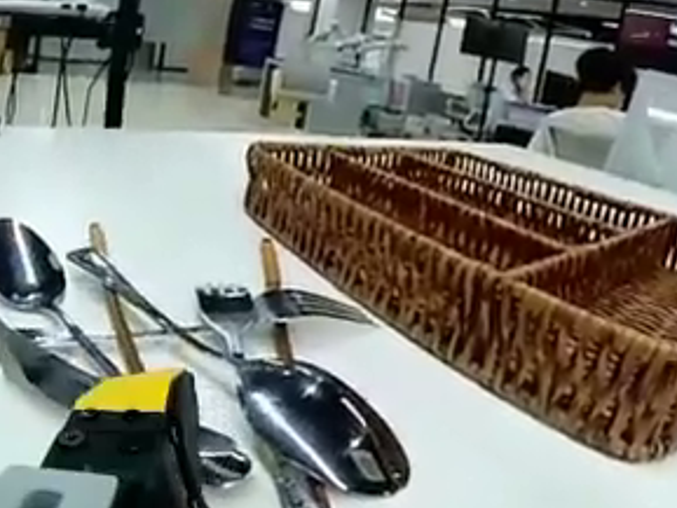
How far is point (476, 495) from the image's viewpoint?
0.522 ft

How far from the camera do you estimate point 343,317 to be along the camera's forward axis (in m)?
0.257

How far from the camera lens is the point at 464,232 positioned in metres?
0.319

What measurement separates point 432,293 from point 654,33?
3.089 m

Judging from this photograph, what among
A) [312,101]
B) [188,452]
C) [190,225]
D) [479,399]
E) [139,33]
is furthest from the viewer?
[312,101]

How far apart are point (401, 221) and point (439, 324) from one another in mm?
149

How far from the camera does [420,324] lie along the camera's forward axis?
245 millimetres

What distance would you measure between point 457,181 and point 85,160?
37.9cm

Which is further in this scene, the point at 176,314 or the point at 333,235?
the point at 333,235

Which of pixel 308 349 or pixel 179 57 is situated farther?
pixel 179 57

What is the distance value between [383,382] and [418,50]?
18.123ft

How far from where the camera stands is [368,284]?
0.900 ft

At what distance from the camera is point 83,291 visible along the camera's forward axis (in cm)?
24.6

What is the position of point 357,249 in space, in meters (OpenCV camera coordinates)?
(0.010, -0.003, 0.278)

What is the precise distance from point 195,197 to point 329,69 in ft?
14.779

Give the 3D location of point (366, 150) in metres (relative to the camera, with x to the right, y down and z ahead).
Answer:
(0.026, -0.097, 0.461)

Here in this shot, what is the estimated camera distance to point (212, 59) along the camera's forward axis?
5339mm

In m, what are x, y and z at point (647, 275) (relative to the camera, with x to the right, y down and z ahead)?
(0.236, 0.025, 0.332)

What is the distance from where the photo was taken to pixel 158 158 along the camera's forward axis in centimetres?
52.6

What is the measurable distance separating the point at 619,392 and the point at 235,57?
566.6 centimetres

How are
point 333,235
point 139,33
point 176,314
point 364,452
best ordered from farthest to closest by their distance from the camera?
1. point 139,33
2. point 333,235
3. point 176,314
4. point 364,452

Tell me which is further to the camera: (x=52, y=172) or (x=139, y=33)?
(x=139, y=33)

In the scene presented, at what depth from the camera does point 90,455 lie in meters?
0.078
